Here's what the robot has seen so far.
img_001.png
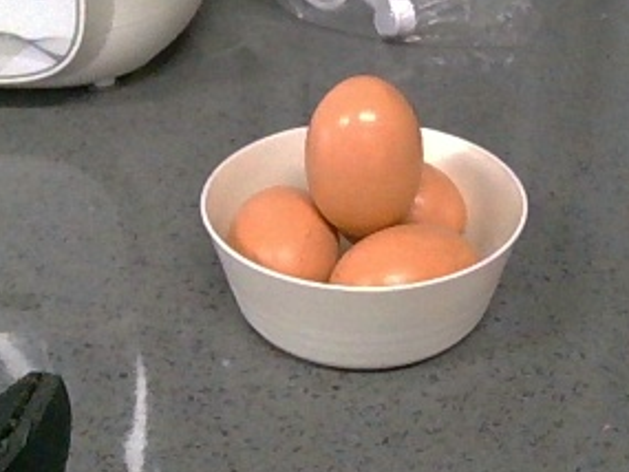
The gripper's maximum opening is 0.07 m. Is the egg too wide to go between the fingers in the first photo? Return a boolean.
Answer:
false
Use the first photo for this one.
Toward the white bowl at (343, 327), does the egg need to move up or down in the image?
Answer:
down
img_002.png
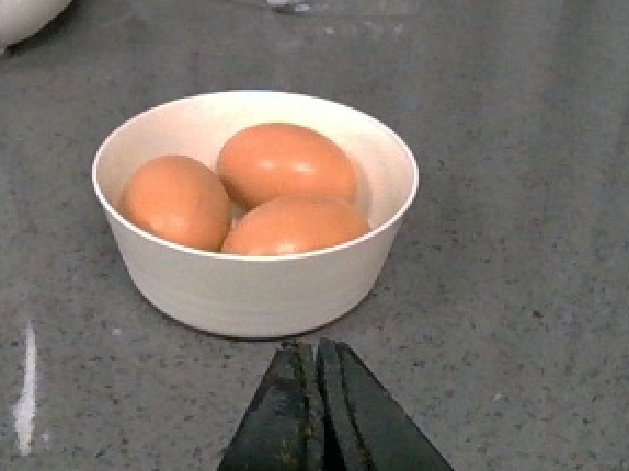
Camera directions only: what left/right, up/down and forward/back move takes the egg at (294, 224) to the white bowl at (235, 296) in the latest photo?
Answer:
left 0.020 m; down 0.023 m; back 0.007 m
